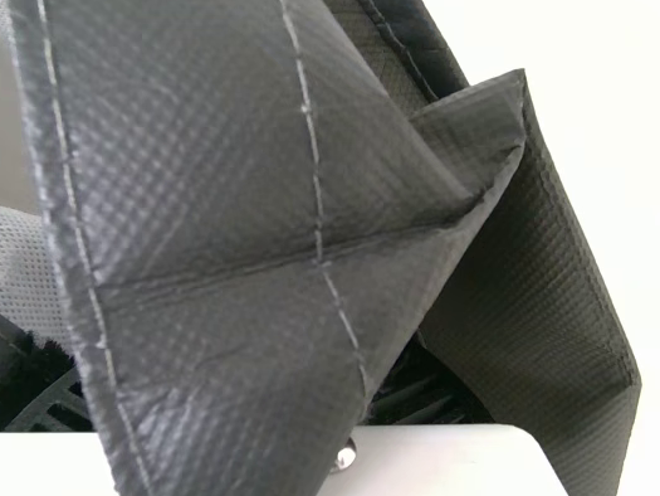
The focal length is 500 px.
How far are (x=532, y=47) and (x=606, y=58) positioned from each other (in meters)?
0.042

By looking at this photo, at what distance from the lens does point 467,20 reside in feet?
1.043

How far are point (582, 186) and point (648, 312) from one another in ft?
0.300

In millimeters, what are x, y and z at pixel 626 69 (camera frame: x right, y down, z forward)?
(156, -93, 270)

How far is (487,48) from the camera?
0.322 metres

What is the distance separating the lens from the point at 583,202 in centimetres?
35.4

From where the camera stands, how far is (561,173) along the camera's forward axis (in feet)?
1.147

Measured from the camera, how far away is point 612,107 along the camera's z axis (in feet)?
0.953

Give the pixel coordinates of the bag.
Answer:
(216, 218)

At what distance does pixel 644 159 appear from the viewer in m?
0.299

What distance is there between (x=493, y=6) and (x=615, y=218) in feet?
0.533

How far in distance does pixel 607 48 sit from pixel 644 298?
0.161m

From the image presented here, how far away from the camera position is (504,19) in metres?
0.299

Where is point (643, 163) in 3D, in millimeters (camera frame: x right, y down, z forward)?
(184, -50, 301)

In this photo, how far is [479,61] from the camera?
0.332 meters
